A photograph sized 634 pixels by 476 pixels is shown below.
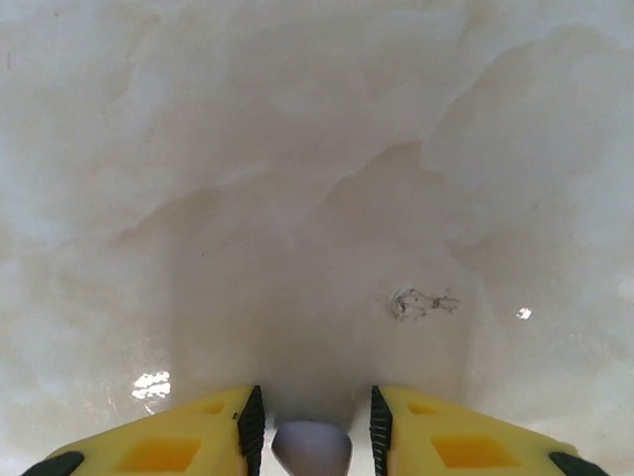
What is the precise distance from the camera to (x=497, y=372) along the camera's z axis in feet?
0.30

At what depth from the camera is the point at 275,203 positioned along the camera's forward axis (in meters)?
0.08

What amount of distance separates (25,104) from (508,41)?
0.274 feet

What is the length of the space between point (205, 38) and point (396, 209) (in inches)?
1.75

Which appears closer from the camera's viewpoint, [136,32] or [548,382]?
[136,32]

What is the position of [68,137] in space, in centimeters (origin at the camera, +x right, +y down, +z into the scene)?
(-4.4, -1.8, 7.6)

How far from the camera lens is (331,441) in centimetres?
8.8

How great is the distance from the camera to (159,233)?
0.266 ft

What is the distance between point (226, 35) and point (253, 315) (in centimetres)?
5.1

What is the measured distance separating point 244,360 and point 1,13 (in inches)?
2.92

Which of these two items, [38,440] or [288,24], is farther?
[38,440]

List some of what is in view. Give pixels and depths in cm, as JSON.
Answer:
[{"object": "small pale purple earbud", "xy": [313, 455], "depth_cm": 8.5}]

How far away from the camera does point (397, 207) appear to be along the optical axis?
0.265ft

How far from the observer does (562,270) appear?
0.279ft

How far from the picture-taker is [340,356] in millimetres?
89

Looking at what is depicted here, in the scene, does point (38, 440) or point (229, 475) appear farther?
point (38, 440)

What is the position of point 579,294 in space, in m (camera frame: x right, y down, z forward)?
(0.053, 0.011, 0.086)

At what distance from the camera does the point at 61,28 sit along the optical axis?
7.1 centimetres
